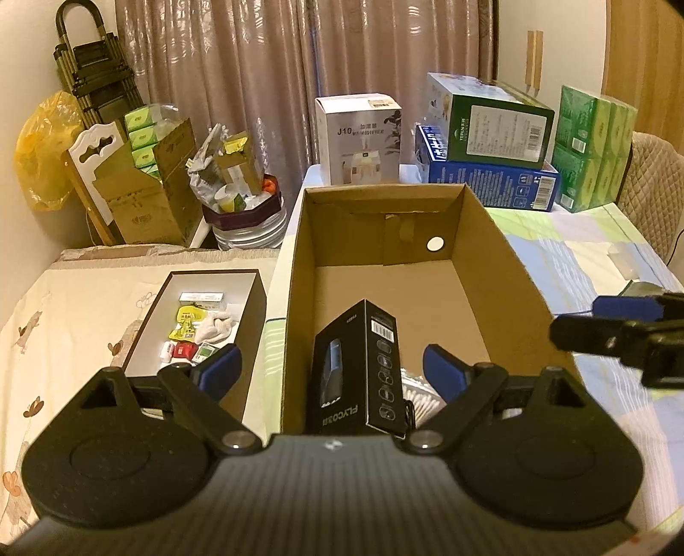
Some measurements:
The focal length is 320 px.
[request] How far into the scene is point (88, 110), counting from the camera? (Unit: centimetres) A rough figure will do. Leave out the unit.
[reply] 102
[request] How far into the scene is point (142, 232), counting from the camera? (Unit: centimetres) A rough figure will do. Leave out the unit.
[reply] 101
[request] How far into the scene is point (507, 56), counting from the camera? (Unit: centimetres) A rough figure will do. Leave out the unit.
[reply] 98
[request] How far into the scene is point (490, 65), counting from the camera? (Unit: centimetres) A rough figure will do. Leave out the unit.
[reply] 112
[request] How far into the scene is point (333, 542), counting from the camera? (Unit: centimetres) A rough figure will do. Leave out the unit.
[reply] 3
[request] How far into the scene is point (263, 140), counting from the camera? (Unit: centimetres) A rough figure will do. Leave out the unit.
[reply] 153
